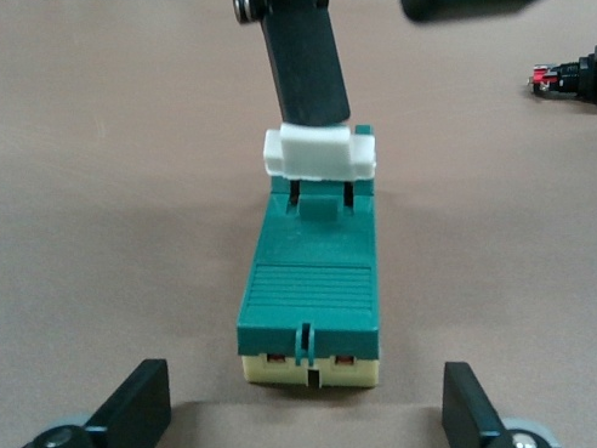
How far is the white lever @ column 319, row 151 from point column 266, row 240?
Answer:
3.8 cm.
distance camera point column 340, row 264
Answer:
15.9 cm.
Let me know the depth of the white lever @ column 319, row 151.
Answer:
17.0 cm.
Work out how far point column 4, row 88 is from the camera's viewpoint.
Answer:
39.6 cm.
